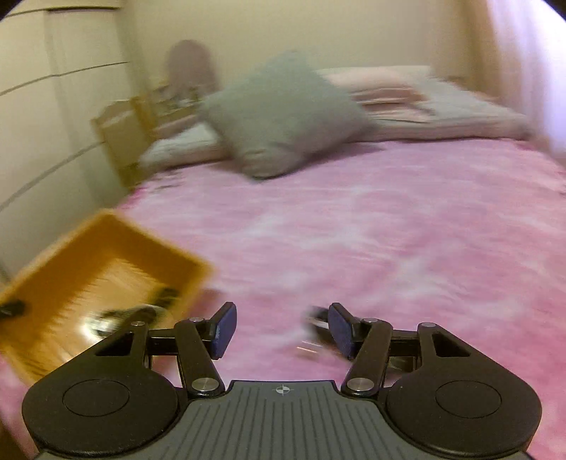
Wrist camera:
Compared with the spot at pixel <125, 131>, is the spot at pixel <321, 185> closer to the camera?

Yes

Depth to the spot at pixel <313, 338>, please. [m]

0.267 m

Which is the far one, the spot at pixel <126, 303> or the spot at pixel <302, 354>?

The spot at pixel <126, 303>

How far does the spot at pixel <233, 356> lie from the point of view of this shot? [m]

0.265 m

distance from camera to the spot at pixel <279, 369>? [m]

0.242 m

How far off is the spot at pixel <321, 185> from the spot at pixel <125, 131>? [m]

1.246 m

